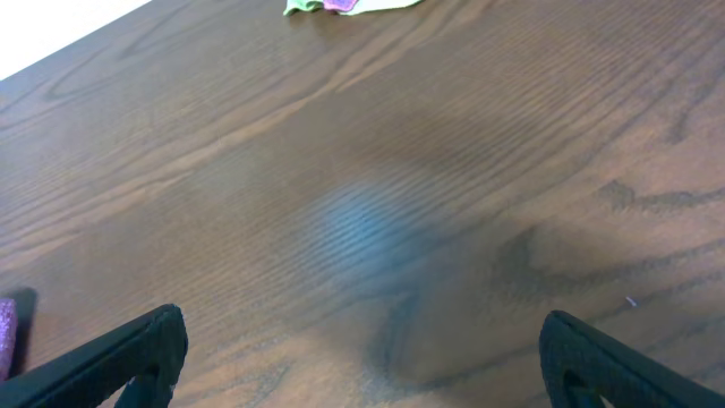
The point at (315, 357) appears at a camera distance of 20 cm.
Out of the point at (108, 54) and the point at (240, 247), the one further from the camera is the point at (108, 54).
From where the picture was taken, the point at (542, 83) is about 26 cm away.
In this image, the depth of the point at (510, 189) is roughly 22 cm.
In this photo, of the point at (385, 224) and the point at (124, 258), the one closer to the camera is the point at (385, 224).
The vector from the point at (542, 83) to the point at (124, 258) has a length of 33 cm.
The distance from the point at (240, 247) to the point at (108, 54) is 37 cm.
